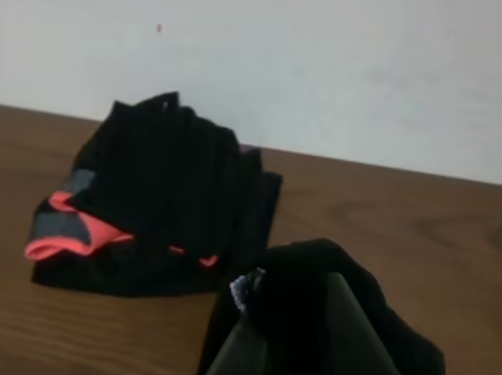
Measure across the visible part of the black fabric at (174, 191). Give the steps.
True span ≈ 20.6 cm
Edge pixels: (135, 296), (202, 119)
Span in the image = √((202 - 135)² + (296 - 119)²) = 189 px
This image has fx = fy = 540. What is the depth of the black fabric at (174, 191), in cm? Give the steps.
Depth = focal length × true span / span in the image = 540 × 20.6 / 189 = 58.9 cm
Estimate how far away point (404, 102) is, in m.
0.70
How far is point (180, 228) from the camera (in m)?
0.53
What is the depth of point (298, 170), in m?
0.74
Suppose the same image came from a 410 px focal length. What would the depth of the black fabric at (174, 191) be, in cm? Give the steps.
Depth = focal length × true span / span in the image = 410 × 20.6 / 189 = 44.7 cm
